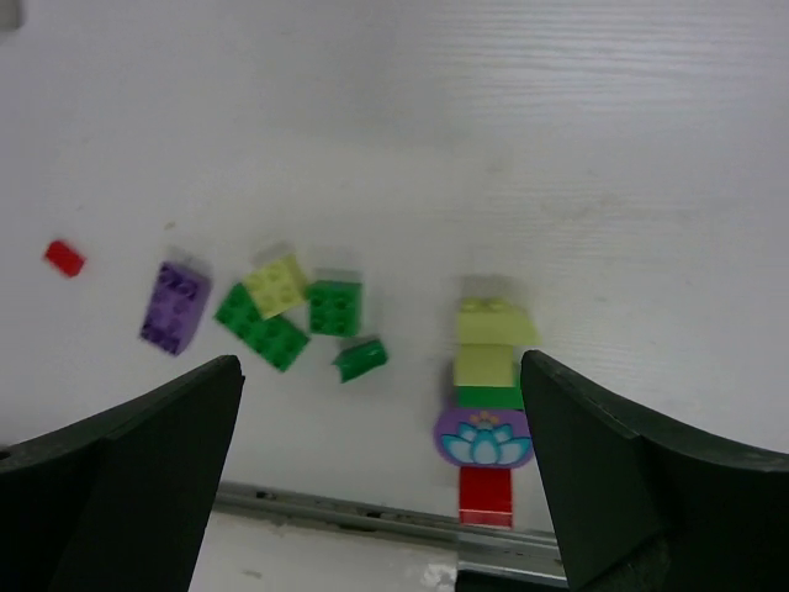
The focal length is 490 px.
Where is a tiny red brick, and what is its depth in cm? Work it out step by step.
Location: (62, 255)
Opposite edges: (49, 245), (79, 270)
Apparent span = sqrt((79 - 49)**2 + (270 - 245)**2) = 39 px
Actual span ~ 2.8 cm
Depth = focal length * actual span / apparent span = 490 * 2.8 / 39 = 35.2 cm
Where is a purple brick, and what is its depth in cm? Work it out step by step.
Location: (179, 296)
Opposite edges: (150, 301), (200, 317)
Apparent span = sqrt((200 - 150)**2 + (317 - 301)**2) = 52 px
Actual span ~ 3.4 cm
Depth = focal length * actual span / apparent span = 490 * 3.4 / 52 = 32.0 cm
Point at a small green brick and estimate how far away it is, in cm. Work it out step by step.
Location: (335, 301)
Opposite edges: (334, 281), (334, 336)
Apparent span = 336 - 281 = 55 px
Actual span ~ 3.5 cm
Depth = focal length * actual span / apparent span = 490 * 3.5 / 55 = 31.2 cm
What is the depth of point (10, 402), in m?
0.41
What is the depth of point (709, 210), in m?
0.27
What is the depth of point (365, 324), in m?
0.33
